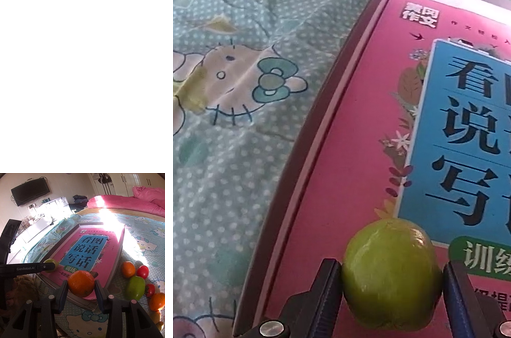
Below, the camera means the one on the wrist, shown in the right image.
Query: Along the viewing direction, how far away is the green apple at [390, 275], in cm? Answer in JSON.
Result: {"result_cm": 10.5}
Query: Along the viewing direction, how far away is the surface at [331, 229], in cm? Answer in JSON.
Result: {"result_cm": 15.5}
Query: Along the viewing direction, how far away is the tray at [278, 225], in cm? Answer in JSON.
Result: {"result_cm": 14.0}
Query: Along the viewing direction, how far away is the surface at [500, 32], in cm? Answer in JSON.
Result: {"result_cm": 24.4}
